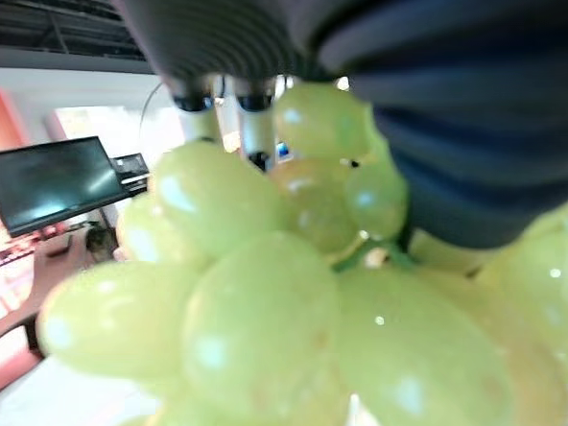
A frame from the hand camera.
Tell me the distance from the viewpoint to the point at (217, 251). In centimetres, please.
6.6 centimetres.

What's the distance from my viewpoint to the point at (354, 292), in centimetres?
8.1 centimetres.

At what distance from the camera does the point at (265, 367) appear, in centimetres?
5.9 centimetres.

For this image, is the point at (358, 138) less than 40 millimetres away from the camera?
No.

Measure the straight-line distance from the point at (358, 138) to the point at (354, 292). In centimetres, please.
4.1 centimetres.

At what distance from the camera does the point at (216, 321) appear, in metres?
0.059 metres.

